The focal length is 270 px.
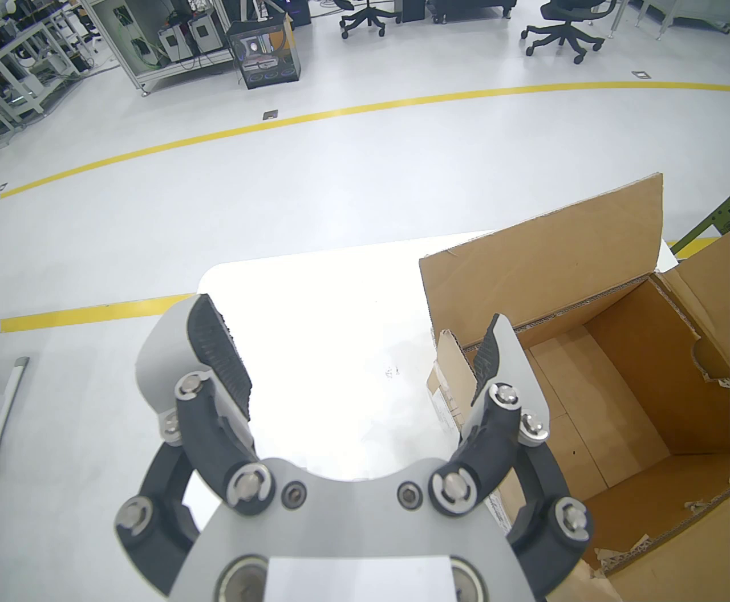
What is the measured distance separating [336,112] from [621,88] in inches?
86.26

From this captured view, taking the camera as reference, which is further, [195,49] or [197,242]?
[195,49]

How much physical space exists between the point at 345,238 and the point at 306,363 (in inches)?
39.49

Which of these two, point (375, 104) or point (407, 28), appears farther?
point (407, 28)

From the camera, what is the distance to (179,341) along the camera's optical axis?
93mm

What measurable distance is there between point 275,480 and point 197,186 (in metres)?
2.09

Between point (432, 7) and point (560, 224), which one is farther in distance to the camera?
point (432, 7)

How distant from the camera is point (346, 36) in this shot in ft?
8.38

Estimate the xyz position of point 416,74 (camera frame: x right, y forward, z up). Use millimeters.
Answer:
(489, 2092, 1834)

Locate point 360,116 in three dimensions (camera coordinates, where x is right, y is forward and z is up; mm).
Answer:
(38, 1882, 1325)

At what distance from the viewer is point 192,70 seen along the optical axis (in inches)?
100.19

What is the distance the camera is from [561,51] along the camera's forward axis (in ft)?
7.07

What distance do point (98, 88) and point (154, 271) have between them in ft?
10.25

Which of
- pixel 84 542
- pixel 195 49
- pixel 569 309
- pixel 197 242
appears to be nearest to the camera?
pixel 569 309

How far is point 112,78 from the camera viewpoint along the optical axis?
279.2cm

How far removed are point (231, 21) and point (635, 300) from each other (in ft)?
10.92

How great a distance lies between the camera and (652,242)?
0.994 feet

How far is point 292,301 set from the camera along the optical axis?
1.807 feet

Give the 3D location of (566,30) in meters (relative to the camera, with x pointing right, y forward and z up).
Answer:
(1.812, 2.052, 2.350)

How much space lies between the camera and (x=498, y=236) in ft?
0.91

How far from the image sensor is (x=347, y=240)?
138.2 cm

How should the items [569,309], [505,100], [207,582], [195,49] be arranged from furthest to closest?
[195,49]
[505,100]
[569,309]
[207,582]

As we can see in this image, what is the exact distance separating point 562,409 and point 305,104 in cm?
244.6
